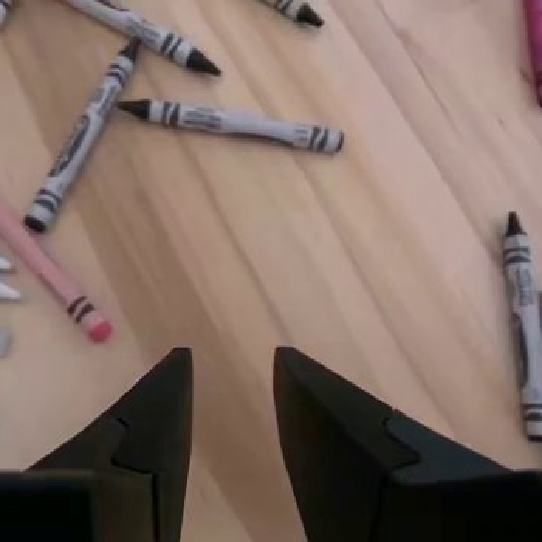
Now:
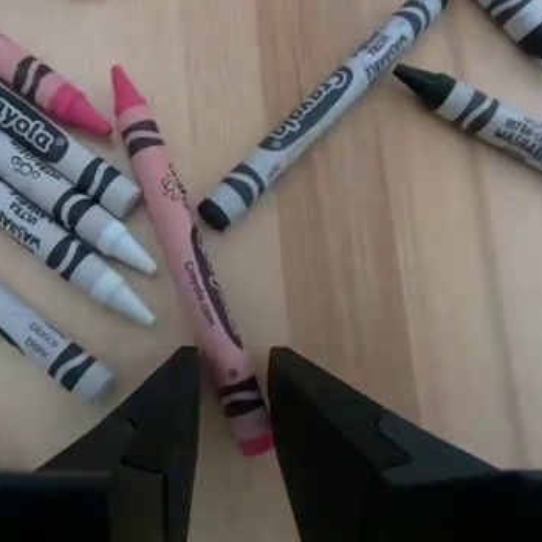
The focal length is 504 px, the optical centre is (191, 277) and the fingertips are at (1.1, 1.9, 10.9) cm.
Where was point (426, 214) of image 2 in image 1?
[164, 181]
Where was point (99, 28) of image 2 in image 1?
out of view
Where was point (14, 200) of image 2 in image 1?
out of view
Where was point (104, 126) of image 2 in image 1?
out of view
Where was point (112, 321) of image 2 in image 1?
out of view
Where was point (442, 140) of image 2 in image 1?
[159, 135]
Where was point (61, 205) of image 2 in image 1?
out of view
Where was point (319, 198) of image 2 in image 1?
[97, 194]
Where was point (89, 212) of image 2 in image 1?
out of view
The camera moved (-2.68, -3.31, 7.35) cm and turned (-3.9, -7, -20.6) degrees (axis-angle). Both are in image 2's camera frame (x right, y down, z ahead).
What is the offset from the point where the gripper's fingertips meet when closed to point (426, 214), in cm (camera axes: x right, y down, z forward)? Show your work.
In image 1: (164, 181)
Lens distortion: small
With the camera's turn undone = (164, 181) rotated by (3.9, 7, 20.6) degrees = (267, 153)
Shift in x = 267 - 426 = -159 px
Pixels from centre = 267 - 191 = 76 px
Depth = (focal length * move right - pixels from centre * move ahead) / shift = (504 * (-2.68) - 76 * 7.35) / (-159) = (-1350.72 - 558.6) / (-159) = -1909.32 / (-159) = 12.0 cm
Right of the camera = (x - centre x) * depth / focal length = (426 - 191) * 12.0 / 504 = 5.6 cm
Down from the camera = (y - centre y) * depth / focal length = (214 - 277) * 12.0 / 504 = -1.5 cm
From the fingertips = (right, down, depth) - fingertips = (5.6, -1.5, 12.0) - (1.1, 1.9, 10.9) = (4.5, -3.4, 1.1) cm
Between the fingers? no
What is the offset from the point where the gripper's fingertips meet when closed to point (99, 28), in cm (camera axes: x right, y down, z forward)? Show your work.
In image 1: out of view, so can't triangulate
Depth: about 12.1 cm
Right of the camera = (x - centre x) * depth / focal length = (99 - 191) * 12.1 / 504 = -2.2 cm
Down from the camera = (y - centre y) * depth / focal length = (28 - 277) * 12.1 / 504 = -6.0 cm
From the fingertips = (right, down, depth) - fingertips = (-2.2, -6.0, 12.1) - (1.1, 1.9, 10.9) = (-3.3, -7.9, 1.2) cm
Between the fingers? no
